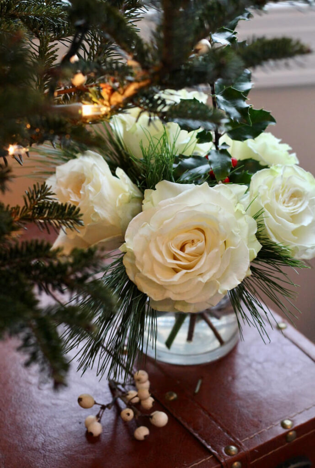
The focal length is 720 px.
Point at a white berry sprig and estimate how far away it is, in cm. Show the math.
Location: (129, 406)
Edge pixels: (81, 406), (164, 413)
Apparent span = √((164 − 81)² + (413 − 406)²) = 83 px
Actual span ≈ 6.8 cm
Depth = focal length × actual span ÷ apparent span = 720 × 6.8 ÷ 83 = 59.0 cm
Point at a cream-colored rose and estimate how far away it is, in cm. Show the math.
Location: (189, 245)
Edge pixels: (140, 290), (245, 189)
Apparent span = √((245 − 140)² + (290 − 189)²) = 146 px
Actual span ≈ 10.2 cm
Depth = focal length × actual span ÷ apparent span = 720 × 10.2 ÷ 146 = 50.3 cm
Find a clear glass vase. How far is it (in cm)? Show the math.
Location: (194, 335)
Edge pixels: (143, 348), (237, 325)
Apparent span = √((237 − 143)² + (348 − 325)²) = 97 px
Actual span ≈ 8.8 cm
Depth = focal length × actual span ÷ apparent span = 720 × 8.8 ÷ 97 = 65.3 cm
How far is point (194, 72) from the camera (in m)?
0.36
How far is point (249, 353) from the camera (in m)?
0.66
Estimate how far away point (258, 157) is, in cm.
59.5
